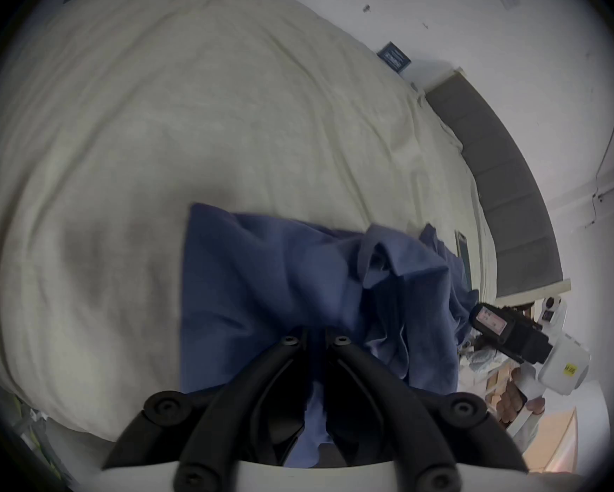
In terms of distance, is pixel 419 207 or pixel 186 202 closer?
pixel 186 202

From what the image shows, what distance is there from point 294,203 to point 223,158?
6.7 cm

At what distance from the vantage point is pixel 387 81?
0.45 meters

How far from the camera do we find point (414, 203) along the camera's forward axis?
28.7 centimetres

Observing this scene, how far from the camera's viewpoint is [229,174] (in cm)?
13.5

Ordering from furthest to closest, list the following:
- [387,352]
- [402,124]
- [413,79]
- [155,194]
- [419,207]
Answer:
[413,79], [402,124], [419,207], [387,352], [155,194]

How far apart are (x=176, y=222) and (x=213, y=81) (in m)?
0.15

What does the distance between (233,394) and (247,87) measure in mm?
239

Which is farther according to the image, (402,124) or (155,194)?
(402,124)

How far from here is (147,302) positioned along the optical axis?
0.09 m

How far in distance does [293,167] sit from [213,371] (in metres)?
0.17

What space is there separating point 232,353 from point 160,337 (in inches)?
1.79

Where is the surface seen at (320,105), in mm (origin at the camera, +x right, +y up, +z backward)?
(15, 176, -210)

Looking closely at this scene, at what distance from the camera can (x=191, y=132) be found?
4.79 inches

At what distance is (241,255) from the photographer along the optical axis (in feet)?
0.38

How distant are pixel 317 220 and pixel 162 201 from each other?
12.1 cm

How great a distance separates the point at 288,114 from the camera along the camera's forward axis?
179 millimetres

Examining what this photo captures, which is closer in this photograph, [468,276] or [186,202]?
[186,202]

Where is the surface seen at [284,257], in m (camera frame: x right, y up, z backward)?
(-0.014, -0.007, -0.123)

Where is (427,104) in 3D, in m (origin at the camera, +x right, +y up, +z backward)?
(0.545, 0.639, -0.646)

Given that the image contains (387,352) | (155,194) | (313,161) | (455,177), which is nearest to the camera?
(155,194)

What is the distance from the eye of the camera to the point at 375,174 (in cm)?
24.0

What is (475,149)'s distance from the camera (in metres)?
0.57
